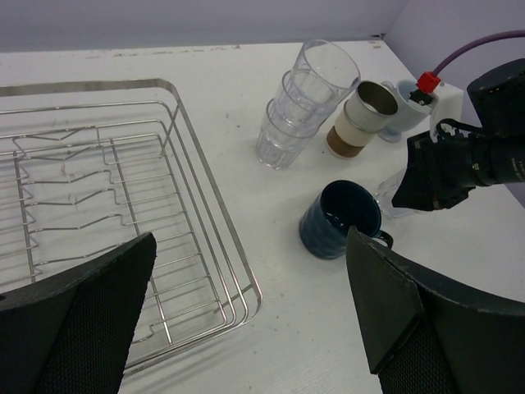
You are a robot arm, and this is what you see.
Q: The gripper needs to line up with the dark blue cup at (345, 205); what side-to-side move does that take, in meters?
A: Right by 0.124 m
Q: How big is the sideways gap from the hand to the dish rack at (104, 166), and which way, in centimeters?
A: Left by 21.2 cm
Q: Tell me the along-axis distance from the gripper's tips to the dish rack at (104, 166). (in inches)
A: About 9.6 in
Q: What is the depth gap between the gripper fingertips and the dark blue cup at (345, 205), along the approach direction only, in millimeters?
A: About 223 mm
